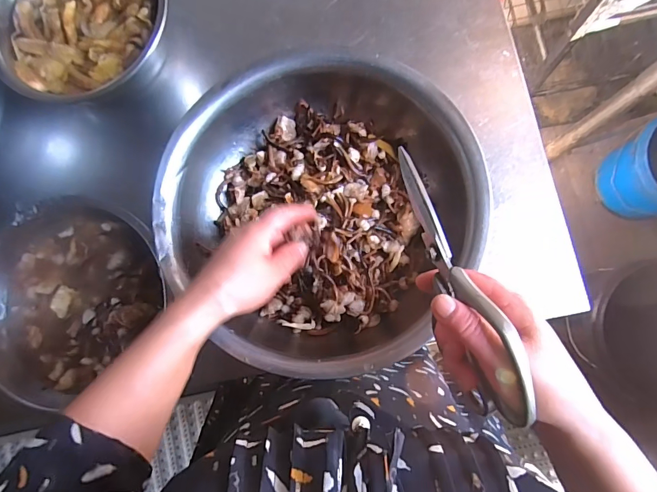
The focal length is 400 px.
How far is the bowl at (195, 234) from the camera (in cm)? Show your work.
Edges: (152, 215), (491, 215)
Actual size ≈ 39.6 cm
Size in the image = 491 − 152 = 339 px
Depth = focal length × actual size / size in the image = 400 × 39.6 / 339 = 46.7 cm
